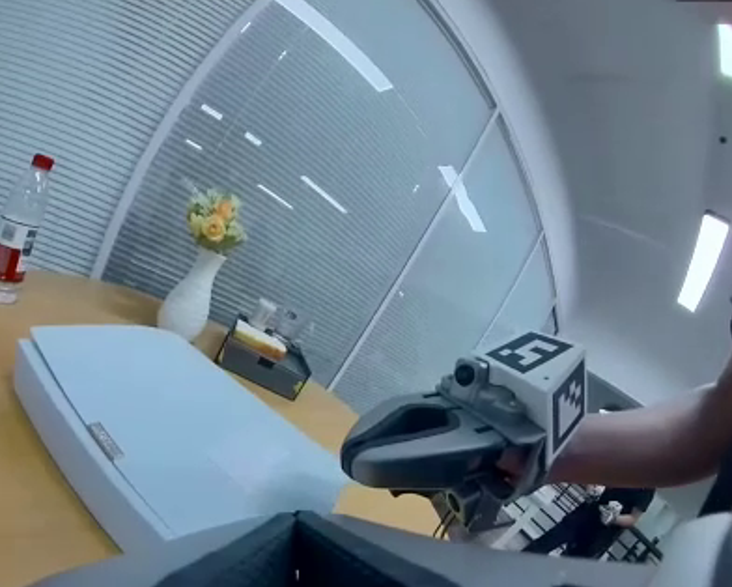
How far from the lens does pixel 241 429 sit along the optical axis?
25.5 centimetres

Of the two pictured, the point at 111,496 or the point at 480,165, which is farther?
the point at 480,165

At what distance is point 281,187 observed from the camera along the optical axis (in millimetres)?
930

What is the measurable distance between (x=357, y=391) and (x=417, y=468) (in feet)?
4.502

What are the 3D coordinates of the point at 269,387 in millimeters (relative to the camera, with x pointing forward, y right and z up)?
(553, -202, -199)

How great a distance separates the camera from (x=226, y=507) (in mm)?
145

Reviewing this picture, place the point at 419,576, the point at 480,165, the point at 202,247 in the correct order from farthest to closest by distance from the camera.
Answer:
the point at 480,165
the point at 202,247
the point at 419,576

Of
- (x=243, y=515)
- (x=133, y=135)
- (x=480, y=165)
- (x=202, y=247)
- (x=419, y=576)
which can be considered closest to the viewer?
(x=419, y=576)

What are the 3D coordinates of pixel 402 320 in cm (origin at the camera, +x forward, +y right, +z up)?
(149.6, 19.0, -13.6)

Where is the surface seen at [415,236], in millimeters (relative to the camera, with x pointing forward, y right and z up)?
(1374, 230, 264)

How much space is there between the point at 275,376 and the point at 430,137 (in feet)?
4.020

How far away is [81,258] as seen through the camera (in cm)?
57.3

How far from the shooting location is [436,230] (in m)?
1.449

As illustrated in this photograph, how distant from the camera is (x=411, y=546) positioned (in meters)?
0.062

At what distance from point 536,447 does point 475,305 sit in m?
1.832

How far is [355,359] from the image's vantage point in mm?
1376

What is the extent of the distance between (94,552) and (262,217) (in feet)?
3.143

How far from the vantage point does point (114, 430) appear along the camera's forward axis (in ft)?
0.448

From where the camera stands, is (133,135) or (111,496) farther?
(133,135)

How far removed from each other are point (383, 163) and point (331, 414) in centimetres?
97.0

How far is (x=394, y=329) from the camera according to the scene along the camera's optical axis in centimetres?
147.8

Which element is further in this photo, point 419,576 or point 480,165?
point 480,165

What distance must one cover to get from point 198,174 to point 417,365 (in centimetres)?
148.6
